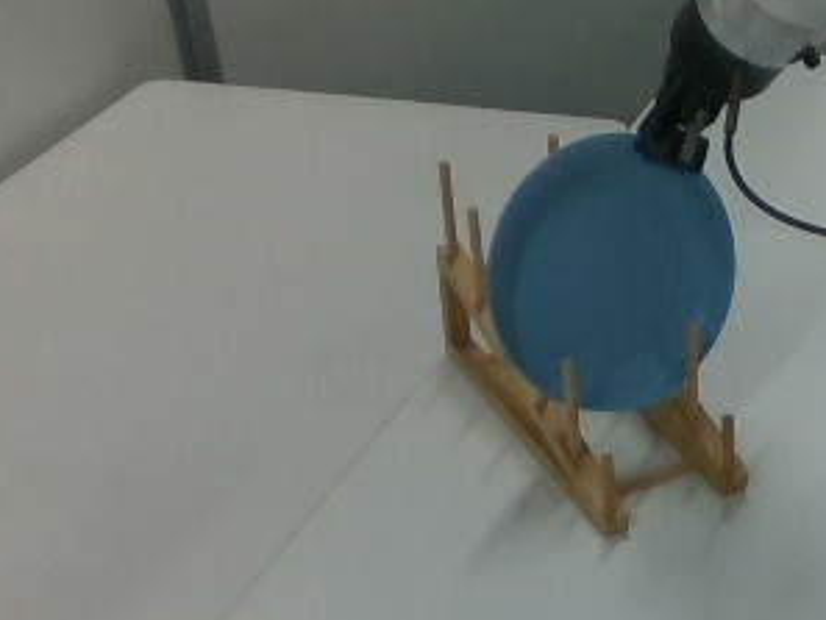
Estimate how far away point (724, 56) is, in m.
1.027
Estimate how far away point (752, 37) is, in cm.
99.2
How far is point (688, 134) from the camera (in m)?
1.087
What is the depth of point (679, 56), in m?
1.057
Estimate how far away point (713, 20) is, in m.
1.003
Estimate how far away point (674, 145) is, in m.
1.086
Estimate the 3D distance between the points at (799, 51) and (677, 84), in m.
0.111
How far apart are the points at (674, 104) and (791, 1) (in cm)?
18.0
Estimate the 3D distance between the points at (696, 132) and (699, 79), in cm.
4.0
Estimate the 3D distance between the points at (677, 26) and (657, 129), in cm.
9.8
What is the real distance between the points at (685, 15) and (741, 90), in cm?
5.7
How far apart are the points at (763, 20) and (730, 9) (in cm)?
2.3
